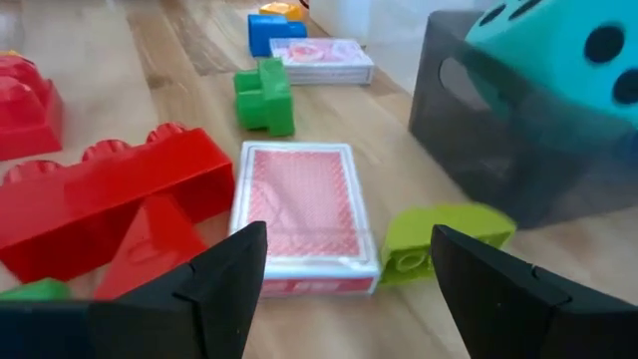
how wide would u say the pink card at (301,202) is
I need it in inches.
About 2.6 in

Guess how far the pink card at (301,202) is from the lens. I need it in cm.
About 16.4 cm

